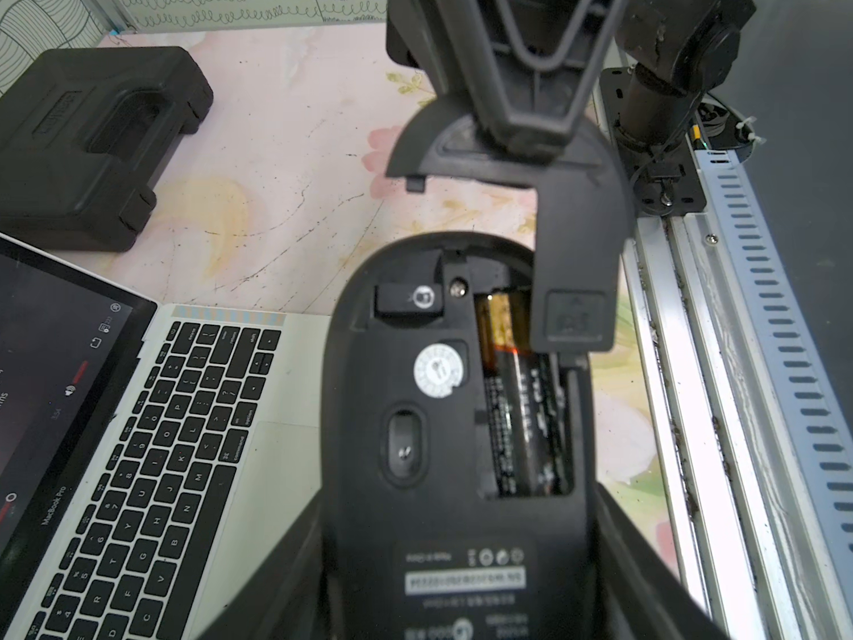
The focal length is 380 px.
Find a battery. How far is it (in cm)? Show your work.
Position in the image: (520, 378)
Edges: (486, 397), (558, 389)
Apparent size = √((558 - 486)² + (397 - 389)²) = 72 px
True size ≈ 1.6 cm
Distance = focal length · true size / apparent size = 380 · 1.6 / 72 = 8.4 cm
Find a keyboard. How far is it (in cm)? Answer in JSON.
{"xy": [121, 591], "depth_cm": 24.7}
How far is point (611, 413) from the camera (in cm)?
28.7
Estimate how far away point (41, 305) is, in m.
0.281
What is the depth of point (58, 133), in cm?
37.7
